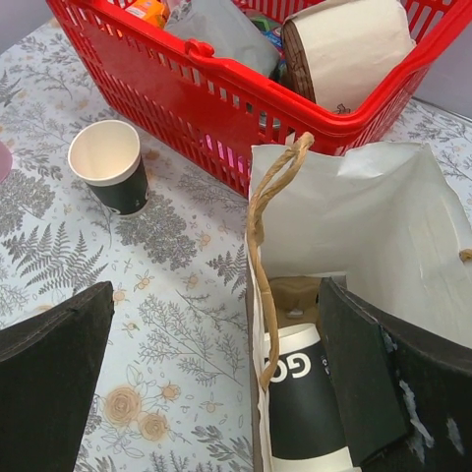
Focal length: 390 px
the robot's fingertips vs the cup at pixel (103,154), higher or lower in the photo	Lower.
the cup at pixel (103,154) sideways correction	15 centimetres to the left.
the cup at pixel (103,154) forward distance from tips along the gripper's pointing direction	32 centimetres.
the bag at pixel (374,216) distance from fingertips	19 centimetres.
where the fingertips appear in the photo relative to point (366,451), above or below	Above.
